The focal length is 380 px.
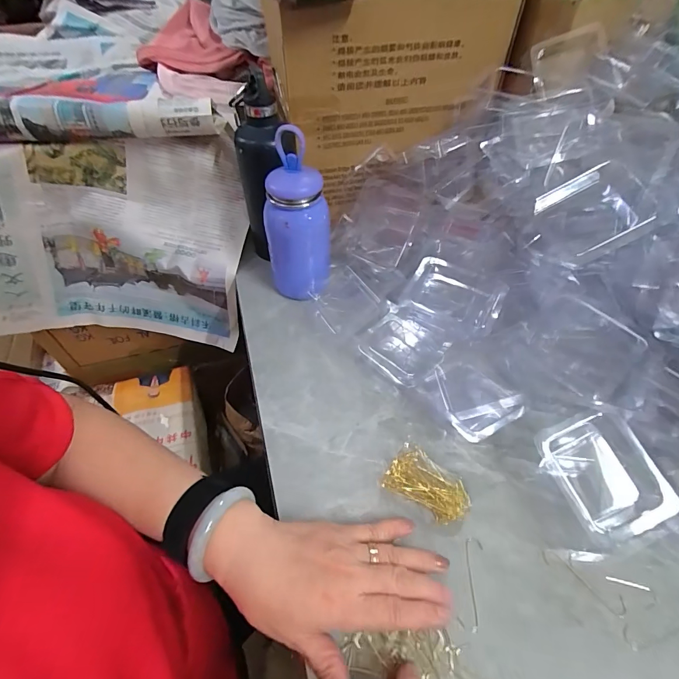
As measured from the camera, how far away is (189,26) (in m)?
0.57

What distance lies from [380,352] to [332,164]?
28.3 centimetres

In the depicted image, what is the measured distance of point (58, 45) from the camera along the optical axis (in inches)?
27.56

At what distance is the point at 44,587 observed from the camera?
0.20 m

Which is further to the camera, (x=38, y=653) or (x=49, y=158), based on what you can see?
(x=49, y=158)

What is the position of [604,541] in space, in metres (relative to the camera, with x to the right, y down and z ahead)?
(0.205, 0.156, 0.290)

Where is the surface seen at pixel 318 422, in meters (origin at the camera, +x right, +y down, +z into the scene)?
(-0.021, 0.083, 0.378)

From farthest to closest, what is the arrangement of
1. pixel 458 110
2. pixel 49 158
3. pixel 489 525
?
pixel 458 110, pixel 49 158, pixel 489 525

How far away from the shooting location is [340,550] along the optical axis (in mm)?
279

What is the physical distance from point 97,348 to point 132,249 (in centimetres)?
28.8

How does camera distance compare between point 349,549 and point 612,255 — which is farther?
point 612,255

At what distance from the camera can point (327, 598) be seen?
9.83 inches

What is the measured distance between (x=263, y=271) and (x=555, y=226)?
1.201ft

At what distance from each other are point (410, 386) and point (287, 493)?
166mm

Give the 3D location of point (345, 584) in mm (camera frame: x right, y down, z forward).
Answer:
(4, 168, 258)

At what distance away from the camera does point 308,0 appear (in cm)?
39.4

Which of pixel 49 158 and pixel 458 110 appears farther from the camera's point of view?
pixel 458 110

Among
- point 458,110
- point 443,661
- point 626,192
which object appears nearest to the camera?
point 443,661

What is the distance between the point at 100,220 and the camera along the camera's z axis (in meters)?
0.51

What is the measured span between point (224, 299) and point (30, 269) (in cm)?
26.2

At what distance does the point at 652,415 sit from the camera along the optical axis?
348 mm

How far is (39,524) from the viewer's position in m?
0.20

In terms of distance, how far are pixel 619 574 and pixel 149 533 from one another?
1.213ft
